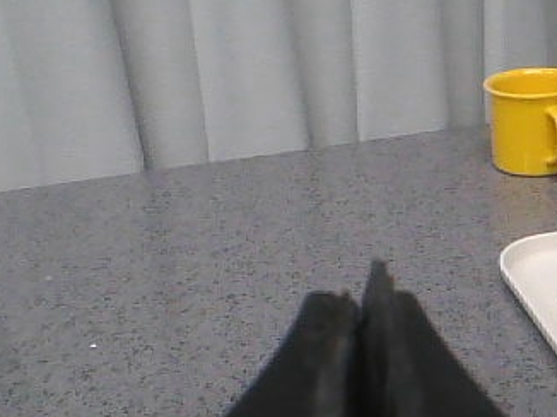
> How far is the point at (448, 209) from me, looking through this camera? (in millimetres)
That's 612 mm.
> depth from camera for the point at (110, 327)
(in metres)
It's about 0.519 m away.
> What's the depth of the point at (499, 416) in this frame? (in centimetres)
Looks like 8.4 cm.
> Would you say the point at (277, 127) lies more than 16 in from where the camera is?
Yes.
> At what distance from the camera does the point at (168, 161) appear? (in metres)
It's about 0.782 m away.
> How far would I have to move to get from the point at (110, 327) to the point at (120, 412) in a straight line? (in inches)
About 3.6 in, straight-line.
